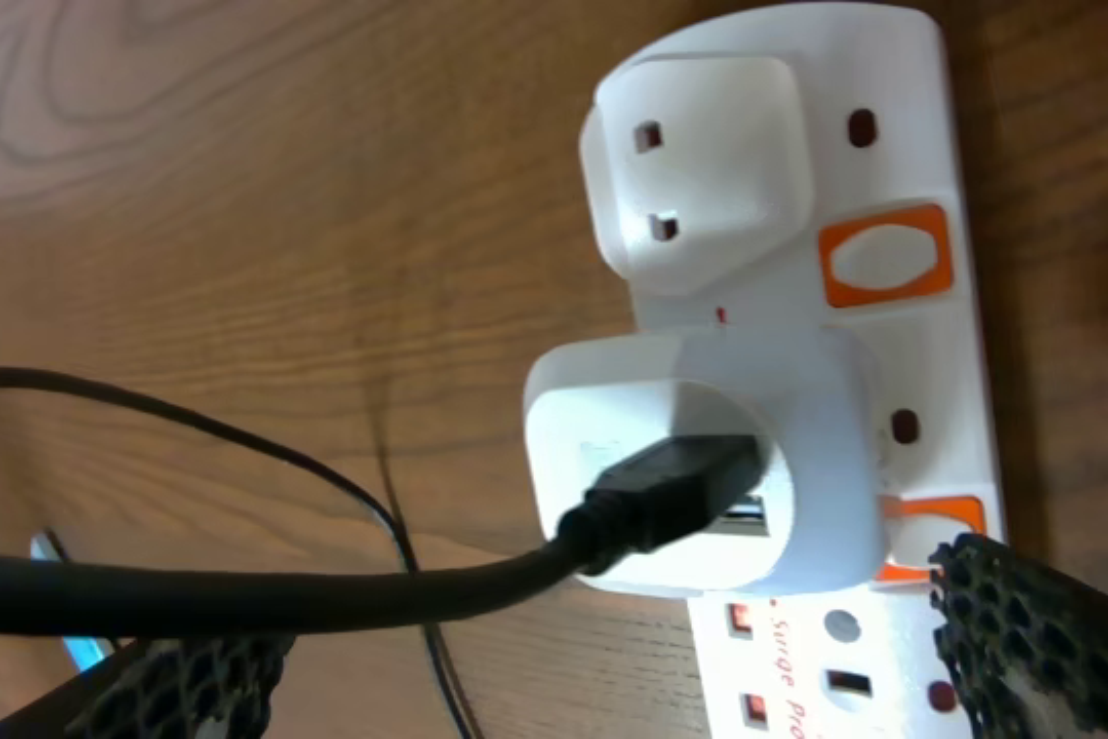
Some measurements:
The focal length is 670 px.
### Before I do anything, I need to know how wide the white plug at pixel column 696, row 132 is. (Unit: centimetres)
Maybe 4.6 centimetres.

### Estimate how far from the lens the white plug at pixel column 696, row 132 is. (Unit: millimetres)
It's 129 millimetres away.

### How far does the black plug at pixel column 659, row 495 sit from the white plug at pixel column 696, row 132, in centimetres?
7.9 centimetres or so.

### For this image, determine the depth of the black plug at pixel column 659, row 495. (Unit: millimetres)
Roughly 81 millimetres.

